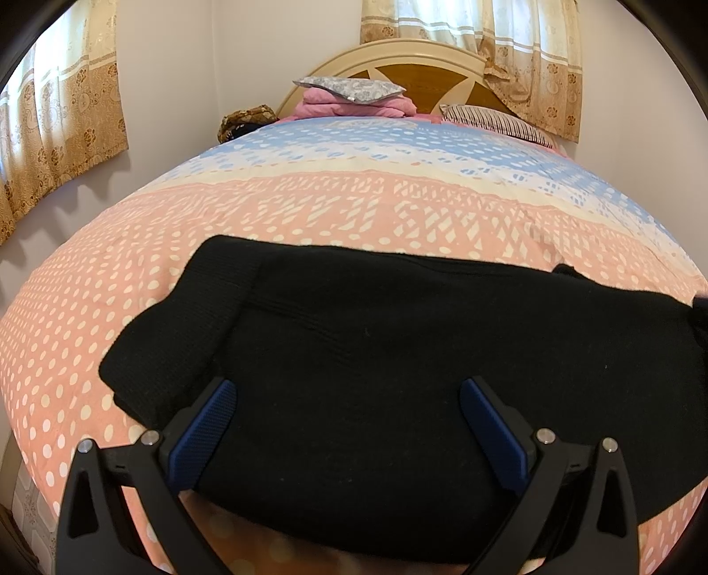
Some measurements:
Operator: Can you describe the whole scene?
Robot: A black piece of fabric lies on a bed with a pink, cream and blue patterned cover, and two gripper fingers with blue pads are in front of it. Pillows and folded pink bedding sit near a curved wooden headboard. Patterned curtains hang against the pale walls.
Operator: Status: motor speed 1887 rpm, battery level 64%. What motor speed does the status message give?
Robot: 1887 rpm.
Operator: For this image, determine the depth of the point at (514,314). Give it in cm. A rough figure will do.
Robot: 12cm
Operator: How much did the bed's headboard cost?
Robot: I can't tell the price from a photo.
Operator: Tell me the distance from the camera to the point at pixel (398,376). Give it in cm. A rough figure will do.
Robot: 11cm
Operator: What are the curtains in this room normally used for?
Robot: Covering windows and blocking light.
